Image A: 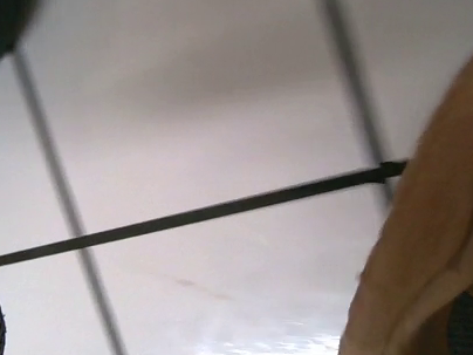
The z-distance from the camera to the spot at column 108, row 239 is one hundred fifty-one millimetres.
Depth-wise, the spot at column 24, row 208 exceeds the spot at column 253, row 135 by thirty-five millimetres.
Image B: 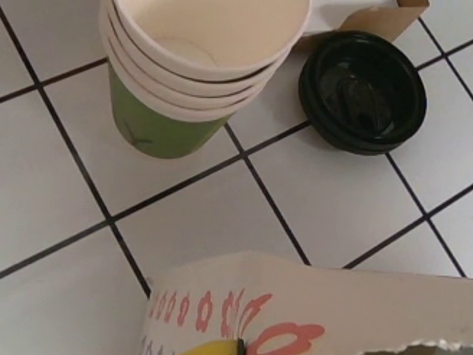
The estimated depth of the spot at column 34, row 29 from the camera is three hundred seventy-five millimetres.
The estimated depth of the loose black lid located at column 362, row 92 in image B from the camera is four hundred nine millimetres.
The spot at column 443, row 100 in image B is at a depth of four hundred forty-nine millimetres.
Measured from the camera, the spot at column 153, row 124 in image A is one hundred thirty-six millimetres away.
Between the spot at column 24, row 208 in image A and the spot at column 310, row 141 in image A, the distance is one hundred five millimetres.
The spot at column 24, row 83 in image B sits three hundred sixty-three millimetres from the camera.
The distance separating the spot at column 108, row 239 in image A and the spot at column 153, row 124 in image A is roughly forty-three millimetres.
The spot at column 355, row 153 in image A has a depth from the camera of one hundred eighteen millimetres.
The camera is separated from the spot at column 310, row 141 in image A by one hundred twenty-one millimetres.
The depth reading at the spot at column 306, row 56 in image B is four hundred twenty-five millimetres.
